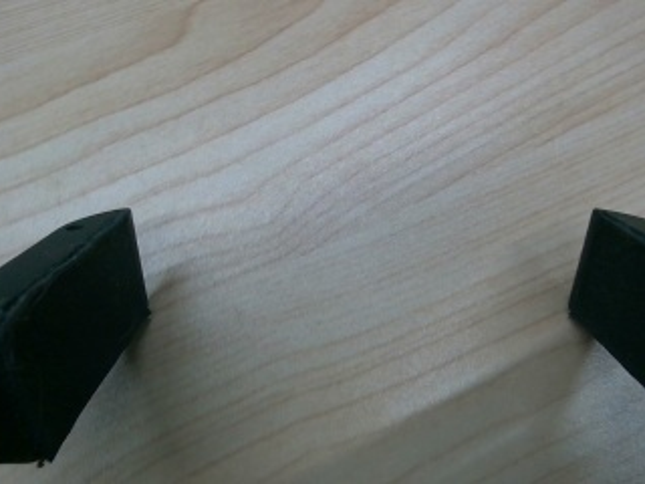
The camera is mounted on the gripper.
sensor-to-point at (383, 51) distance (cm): 12
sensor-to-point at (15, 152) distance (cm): 11
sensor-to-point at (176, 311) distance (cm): 10
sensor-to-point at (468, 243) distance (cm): 10
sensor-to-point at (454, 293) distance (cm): 10
